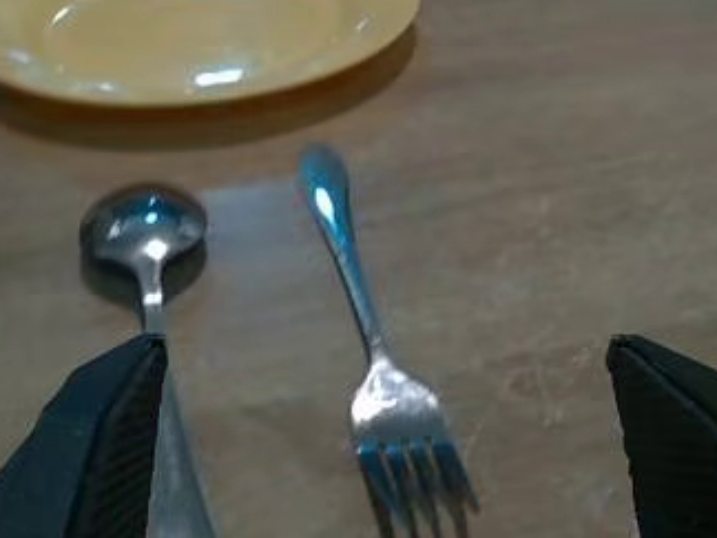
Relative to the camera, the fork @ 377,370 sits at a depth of 9.5 inches.
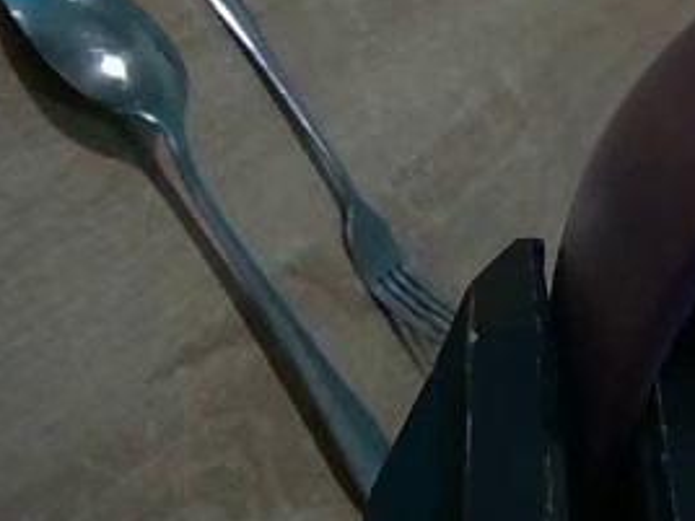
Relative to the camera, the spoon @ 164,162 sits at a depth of 10.7 inches.
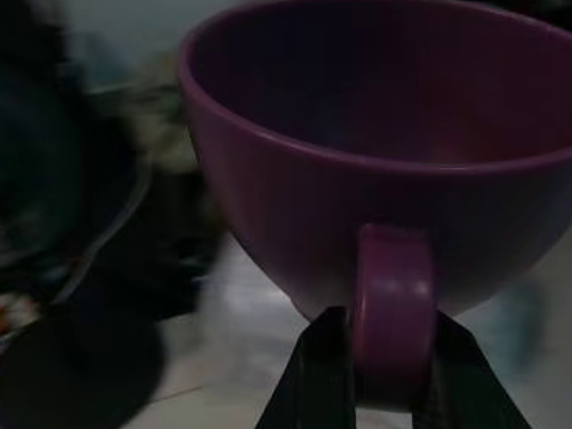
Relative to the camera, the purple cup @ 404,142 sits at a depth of 6.8 inches.
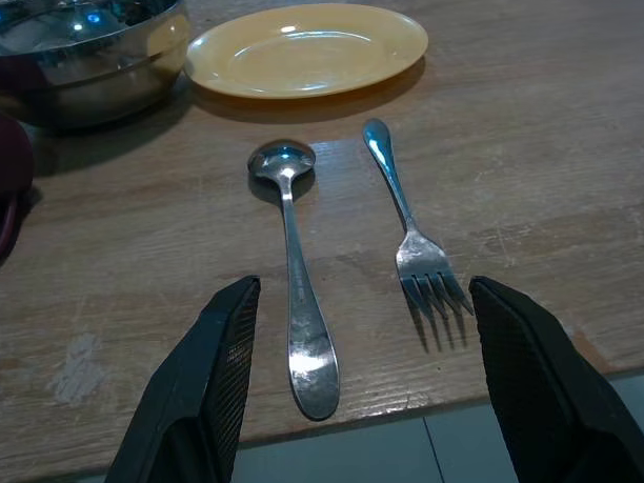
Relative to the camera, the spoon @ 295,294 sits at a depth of 7.7 inches.
